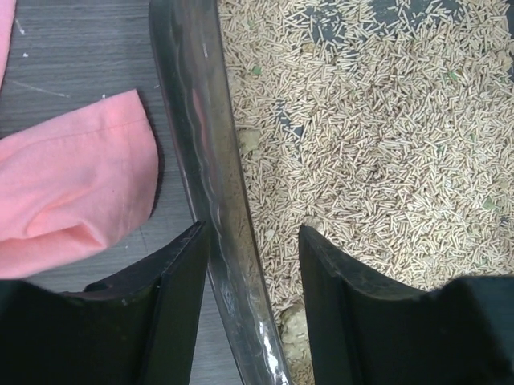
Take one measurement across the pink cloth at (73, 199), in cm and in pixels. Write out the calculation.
Real span ~ 9.1 cm
Endpoints: (46, 122), (93, 253)
Span in the image = sqrt((93 - 46)**2 + (253 - 122)**2) = 139 px
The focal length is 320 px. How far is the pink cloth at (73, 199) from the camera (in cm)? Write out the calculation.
Distance from the camera = focal length * real span / span in the image = 320 * 9.1 / 139 = 20.9 cm
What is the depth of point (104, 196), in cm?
19.6
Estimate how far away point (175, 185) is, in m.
0.225
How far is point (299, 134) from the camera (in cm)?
21.9
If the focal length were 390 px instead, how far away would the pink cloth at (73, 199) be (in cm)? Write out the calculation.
Distance from the camera = focal length * real span / span in the image = 390 * 9.1 / 139 = 25.5 cm
